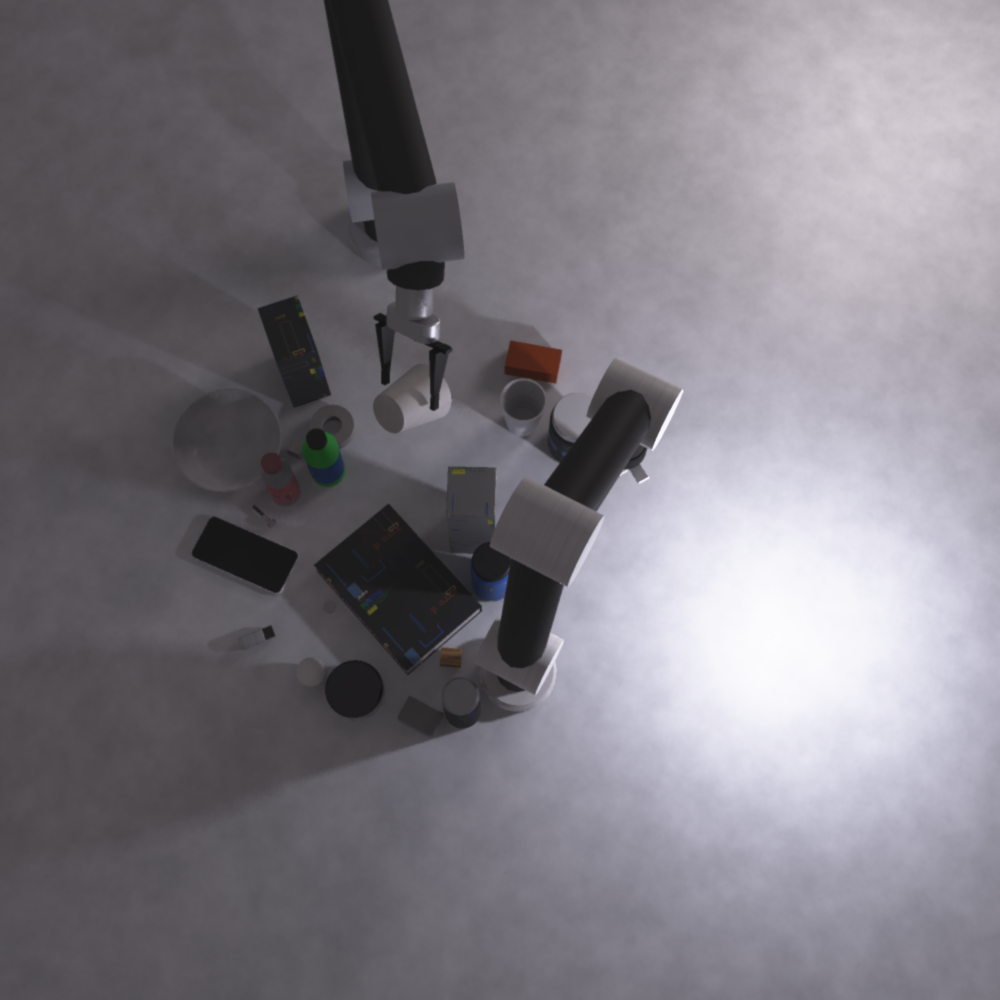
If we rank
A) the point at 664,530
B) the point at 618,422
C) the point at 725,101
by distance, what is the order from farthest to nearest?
the point at 725,101
the point at 664,530
the point at 618,422

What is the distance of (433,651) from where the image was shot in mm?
1913

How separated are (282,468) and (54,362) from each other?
47.3cm

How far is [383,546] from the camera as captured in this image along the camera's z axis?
1.931m

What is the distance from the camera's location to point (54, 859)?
1.817m

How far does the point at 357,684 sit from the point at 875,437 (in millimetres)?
897

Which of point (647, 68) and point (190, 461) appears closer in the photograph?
point (190, 461)

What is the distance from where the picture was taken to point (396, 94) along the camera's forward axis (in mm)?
1566

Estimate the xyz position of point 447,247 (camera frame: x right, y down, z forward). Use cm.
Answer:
(-6.4, -30.8, 156.0)

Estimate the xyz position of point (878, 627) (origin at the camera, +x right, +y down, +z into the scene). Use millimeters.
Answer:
(571, 192, 1928)

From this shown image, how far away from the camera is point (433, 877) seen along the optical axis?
1.811 metres

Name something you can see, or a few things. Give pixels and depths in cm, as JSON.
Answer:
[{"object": "block", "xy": [533, 361], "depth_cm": 202.9}]

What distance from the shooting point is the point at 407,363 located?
2.063m

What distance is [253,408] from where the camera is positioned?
2.009 m

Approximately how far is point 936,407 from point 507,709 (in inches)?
33.05

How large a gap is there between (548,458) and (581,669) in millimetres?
338

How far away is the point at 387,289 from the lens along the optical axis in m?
2.106

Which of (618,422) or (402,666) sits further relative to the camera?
(402,666)
